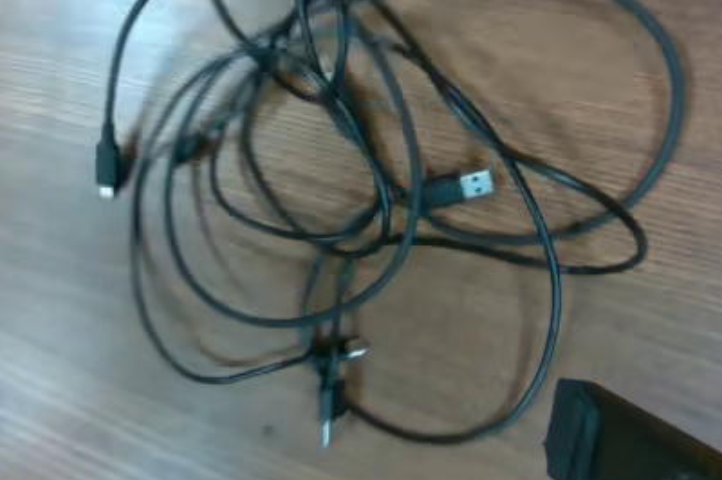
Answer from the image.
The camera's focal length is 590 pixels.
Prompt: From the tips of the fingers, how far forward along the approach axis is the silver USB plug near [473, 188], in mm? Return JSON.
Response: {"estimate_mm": 159}

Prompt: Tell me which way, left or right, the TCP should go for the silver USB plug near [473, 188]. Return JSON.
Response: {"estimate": "right"}

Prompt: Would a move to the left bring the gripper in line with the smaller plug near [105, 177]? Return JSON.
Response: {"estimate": true}

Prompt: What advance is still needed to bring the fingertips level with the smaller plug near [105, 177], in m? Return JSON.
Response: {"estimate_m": 0.213}

